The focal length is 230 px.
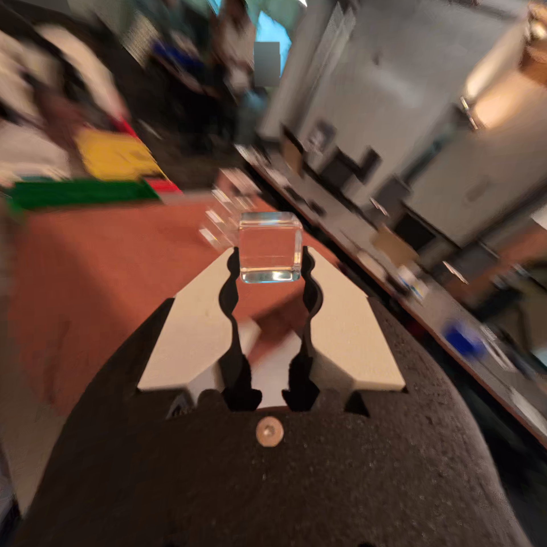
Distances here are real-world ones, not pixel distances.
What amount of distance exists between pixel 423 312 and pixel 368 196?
11.414ft

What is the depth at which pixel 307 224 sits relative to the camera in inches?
98.53

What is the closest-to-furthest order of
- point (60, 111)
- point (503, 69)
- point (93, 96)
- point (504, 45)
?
point (93, 96), point (60, 111), point (504, 45), point (503, 69)

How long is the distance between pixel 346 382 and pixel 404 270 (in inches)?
90.06

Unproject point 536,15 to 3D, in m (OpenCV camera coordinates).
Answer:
(3.141, -3.083, 2.740)

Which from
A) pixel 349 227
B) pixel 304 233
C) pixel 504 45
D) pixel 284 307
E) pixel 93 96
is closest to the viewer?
pixel 93 96

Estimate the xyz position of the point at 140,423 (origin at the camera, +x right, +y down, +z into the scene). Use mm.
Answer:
(-32, 36, 54)

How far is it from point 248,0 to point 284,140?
395.8 cm

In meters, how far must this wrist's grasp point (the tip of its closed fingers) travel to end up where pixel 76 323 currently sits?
0.224

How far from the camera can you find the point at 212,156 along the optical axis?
362.2 centimetres

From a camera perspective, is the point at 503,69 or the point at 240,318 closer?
the point at 240,318

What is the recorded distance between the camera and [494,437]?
1.981 metres

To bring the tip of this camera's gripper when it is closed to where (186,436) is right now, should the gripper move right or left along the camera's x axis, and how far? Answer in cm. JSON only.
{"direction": "left", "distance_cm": 1.8}

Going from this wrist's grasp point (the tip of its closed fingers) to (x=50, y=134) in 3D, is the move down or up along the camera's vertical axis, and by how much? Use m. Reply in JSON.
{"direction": "up", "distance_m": 0.133}

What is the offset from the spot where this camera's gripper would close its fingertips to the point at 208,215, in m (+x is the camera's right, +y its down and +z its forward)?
(-0.098, -0.074, 0.199)

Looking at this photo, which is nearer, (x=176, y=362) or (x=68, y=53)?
(x=176, y=362)

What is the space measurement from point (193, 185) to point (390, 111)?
361.6 cm

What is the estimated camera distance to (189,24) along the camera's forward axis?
3.963 m

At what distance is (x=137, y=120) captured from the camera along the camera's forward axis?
10.997 ft

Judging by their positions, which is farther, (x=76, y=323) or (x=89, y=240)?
(x=89, y=240)

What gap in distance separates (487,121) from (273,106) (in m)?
4.680

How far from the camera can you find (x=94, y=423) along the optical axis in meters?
0.055

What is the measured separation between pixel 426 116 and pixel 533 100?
3.011 meters

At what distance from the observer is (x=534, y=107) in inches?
179.52

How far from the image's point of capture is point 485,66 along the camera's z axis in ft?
10.691

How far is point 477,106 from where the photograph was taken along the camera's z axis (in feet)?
14.348

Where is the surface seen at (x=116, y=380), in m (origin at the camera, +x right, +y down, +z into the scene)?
(-0.044, 0.030, 0.064)
